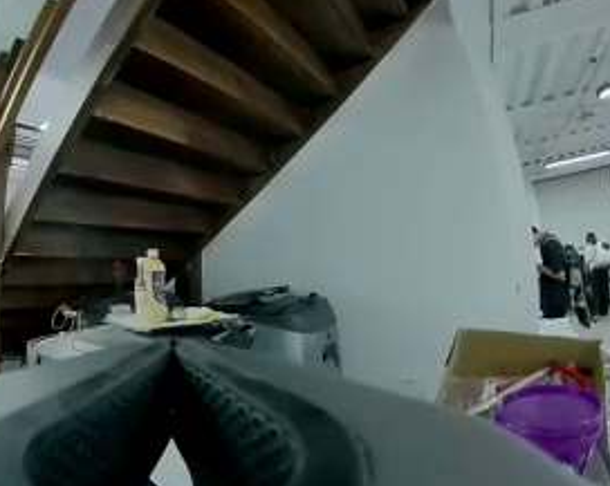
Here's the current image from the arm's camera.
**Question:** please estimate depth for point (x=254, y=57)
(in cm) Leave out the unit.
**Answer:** 126.6

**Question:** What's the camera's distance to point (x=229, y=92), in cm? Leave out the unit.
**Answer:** 122.5

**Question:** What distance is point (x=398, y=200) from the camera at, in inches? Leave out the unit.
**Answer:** 68.7

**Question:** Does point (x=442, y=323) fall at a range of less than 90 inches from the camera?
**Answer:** Yes.

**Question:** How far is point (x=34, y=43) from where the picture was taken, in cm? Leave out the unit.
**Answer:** 91.0

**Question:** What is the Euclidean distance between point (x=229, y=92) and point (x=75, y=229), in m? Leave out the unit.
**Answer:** 1.058

